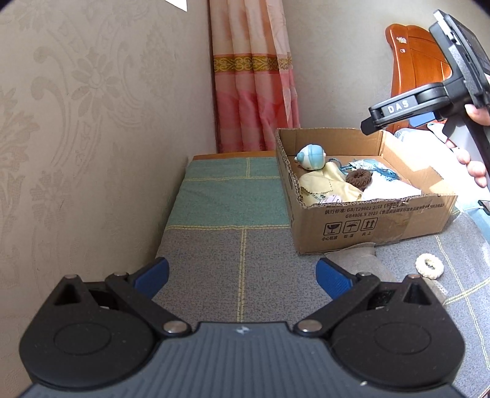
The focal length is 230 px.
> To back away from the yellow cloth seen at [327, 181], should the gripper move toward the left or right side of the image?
left
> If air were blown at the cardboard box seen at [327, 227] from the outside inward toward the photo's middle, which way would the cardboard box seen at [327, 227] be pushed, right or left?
left
